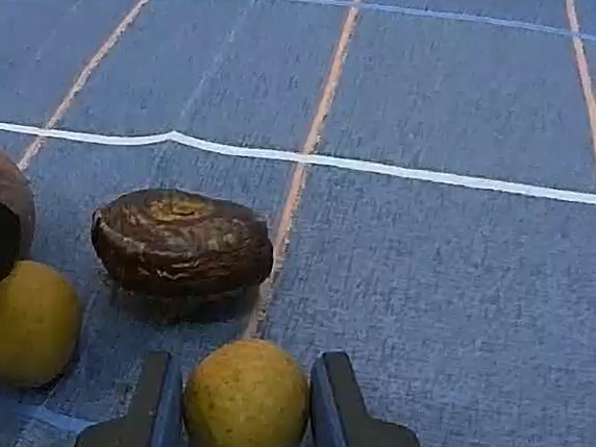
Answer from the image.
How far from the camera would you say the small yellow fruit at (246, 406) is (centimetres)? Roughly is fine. Roughly 11 centimetres.
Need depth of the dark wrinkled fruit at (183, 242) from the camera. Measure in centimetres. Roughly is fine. Roughly 14 centimetres.
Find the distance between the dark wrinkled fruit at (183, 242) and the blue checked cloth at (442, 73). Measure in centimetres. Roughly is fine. Roughly 12 centimetres.
